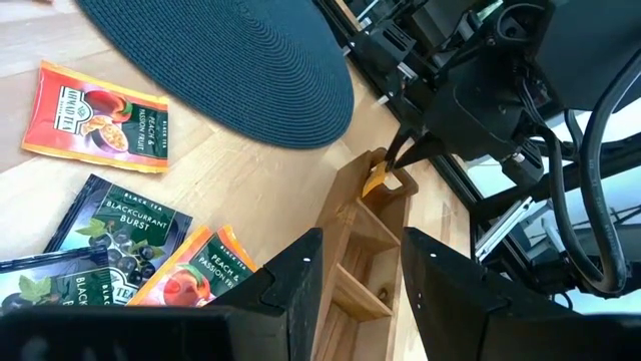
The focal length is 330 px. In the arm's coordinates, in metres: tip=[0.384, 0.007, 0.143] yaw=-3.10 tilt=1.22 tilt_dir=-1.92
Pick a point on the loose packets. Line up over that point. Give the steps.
Loose packets: at (111, 226)
Where the gripper would land: (160, 330)
Gap right in the picture ≈ -0.047 m
Gap up in the picture ≈ 0.048 m
Picture right, in the arm's axes = (cos(yaw), sin(yaw)) = (cos(-3.10), sin(-3.10)) = (-0.999, -0.042)
Picture up, in the arm's axes = (-sin(yaw), cos(yaw)) = (0.042, -0.999)
Move = gap right · picture right + gap up · picture up = -0.047 · (-0.999, -0.042) + 0.048 · (0.042, -0.999) = (0.049, -0.046) m
New position = tip + move = (0.384, 0.007) + (0.049, -0.046) = (0.433, -0.039) m
Length of the move = √(0.049² + (-0.046)²) = 0.067 m
Lined up before moving (within 0.02 m)? 0.067 ≥ 0.02, so no
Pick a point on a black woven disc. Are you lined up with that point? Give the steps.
Black woven disc: at (231, 60)
Where the gripper would land: (160, 330)
Gap right in the picture ≈ -0.018 m, after correcting for the viewing angle (in raw pixels, the point is right of the landing spot)
Gap up in the picture ≈ 0.253 m
Picture right, in the arm's axes = (cos(yaw), sin(yaw)) = (cos(-3.10), sin(-3.10)) = (-0.999, -0.042)
Picture up, in the arm's axes = (-sin(yaw), cos(yaw)) = (0.042, -0.999)
Move = gap right · picture right + gap up · picture up = -0.018 · (-0.999, -0.042) + 0.253 · (0.042, -0.999) = (0.029, -0.252) m
New position = tip + move = (0.384, 0.007) + (0.029, -0.252) = (0.413, -0.245) m
Length of the move = √(0.029² + (-0.252)²) = 0.254 m
Lined up (within 0.02 m)? 0.254 ≥ 0.02, so no
